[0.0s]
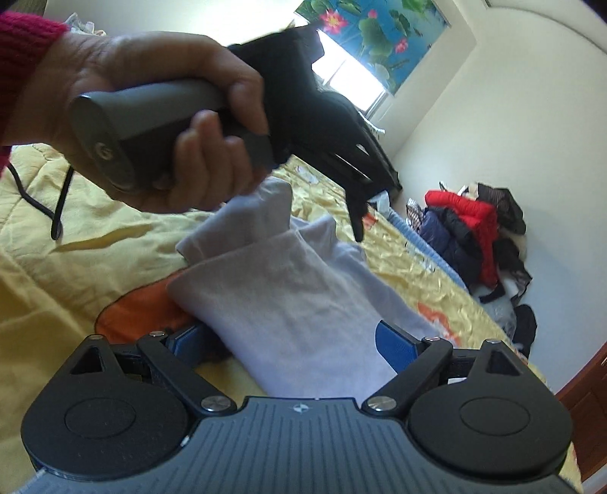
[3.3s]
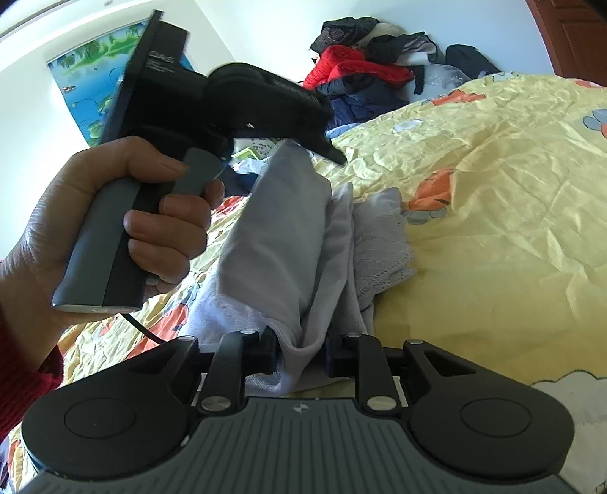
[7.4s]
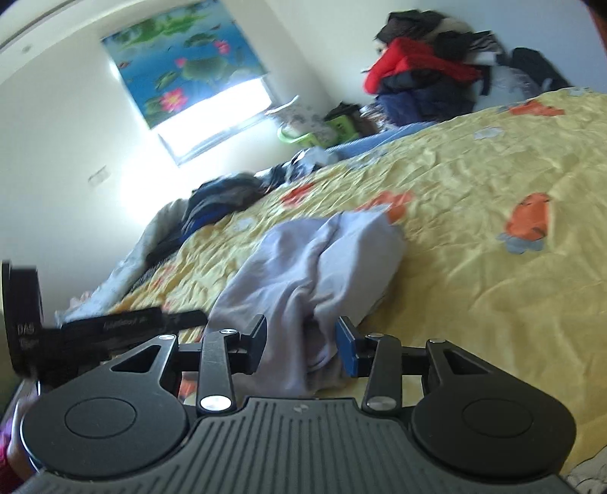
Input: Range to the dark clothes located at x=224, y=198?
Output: 81.6 cm
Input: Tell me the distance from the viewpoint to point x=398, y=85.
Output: 124.2 cm
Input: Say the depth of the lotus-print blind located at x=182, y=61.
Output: 190.3 cm
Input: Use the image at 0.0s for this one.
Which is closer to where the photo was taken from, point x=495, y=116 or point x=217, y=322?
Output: point x=217, y=322
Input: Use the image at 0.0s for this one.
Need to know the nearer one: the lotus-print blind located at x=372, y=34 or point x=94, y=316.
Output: point x=94, y=316
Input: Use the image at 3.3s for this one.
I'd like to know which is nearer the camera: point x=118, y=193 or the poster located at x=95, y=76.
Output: point x=118, y=193
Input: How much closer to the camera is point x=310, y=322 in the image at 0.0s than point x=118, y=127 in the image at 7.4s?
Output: 156.8 cm
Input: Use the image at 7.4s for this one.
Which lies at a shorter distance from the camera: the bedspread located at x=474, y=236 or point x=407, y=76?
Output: the bedspread located at x=474, y=236
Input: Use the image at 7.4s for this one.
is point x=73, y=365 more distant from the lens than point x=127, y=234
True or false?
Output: false
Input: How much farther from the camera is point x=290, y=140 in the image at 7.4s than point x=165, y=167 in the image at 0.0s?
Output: 203.9 cm
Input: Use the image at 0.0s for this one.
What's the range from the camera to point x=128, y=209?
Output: 18.0 cm
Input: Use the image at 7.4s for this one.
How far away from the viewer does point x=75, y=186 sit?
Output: 164.4 cm
